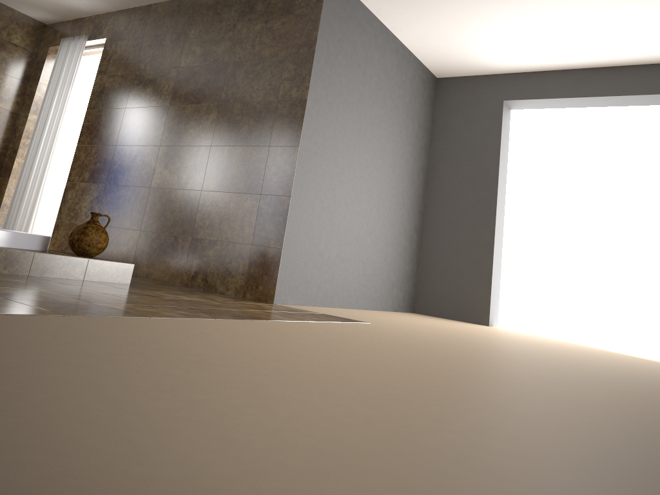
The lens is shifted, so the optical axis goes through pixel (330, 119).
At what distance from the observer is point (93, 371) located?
1015 millimetres

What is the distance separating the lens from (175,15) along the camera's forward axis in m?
5.16

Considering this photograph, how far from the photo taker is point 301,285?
3.93 metres

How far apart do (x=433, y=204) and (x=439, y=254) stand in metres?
0.51

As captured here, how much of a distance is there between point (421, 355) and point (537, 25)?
3.45 m

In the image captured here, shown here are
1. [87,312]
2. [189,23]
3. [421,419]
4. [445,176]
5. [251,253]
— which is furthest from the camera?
[445,176]

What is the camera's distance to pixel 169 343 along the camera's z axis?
146 centimetres

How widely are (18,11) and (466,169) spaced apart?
16.8 ft

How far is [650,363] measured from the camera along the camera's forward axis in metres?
3.44

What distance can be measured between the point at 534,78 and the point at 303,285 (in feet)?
10.6

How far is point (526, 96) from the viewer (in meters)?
5.60

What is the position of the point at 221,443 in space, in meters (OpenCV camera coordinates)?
(-0.14, 0.42, 0.73)

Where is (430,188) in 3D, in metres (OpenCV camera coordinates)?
(1.05, 0.72, 5.83)

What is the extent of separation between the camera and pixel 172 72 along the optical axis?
16.2ft

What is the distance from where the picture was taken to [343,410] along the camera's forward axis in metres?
1.01

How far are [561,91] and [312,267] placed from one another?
10.1ft

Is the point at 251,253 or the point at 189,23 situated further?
the point at 189,23

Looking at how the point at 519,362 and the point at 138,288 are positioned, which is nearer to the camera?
the point at 519,362

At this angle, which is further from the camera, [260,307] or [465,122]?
[465,122]

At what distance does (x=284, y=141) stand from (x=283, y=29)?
93 cm

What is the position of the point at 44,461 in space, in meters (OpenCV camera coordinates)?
(-0.30, 0.36, 0.58)

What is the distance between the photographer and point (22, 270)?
2.89 metres

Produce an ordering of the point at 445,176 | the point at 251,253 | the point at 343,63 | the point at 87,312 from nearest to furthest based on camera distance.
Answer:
the point at 87,312 < the point at 251,253 < the point at 343,63 < the point at 445,176
